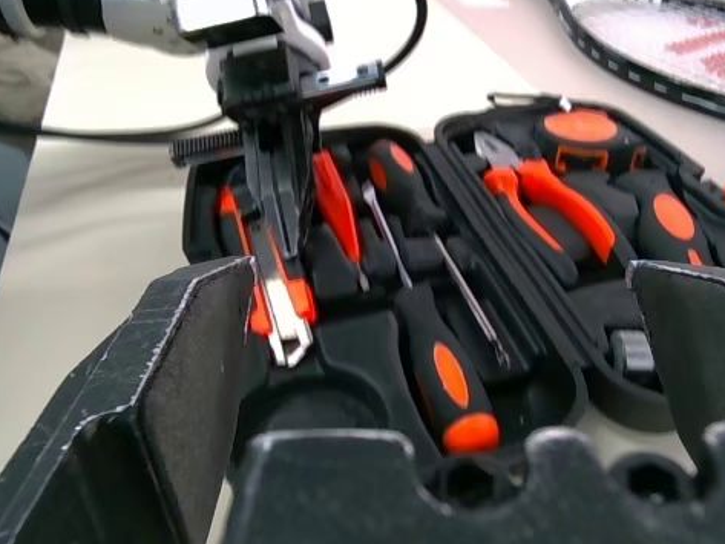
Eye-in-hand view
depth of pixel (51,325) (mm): 296
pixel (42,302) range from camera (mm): 307
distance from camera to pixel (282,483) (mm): 50
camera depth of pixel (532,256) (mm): 284
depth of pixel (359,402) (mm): 235
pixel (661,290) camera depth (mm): 92
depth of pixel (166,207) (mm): 369
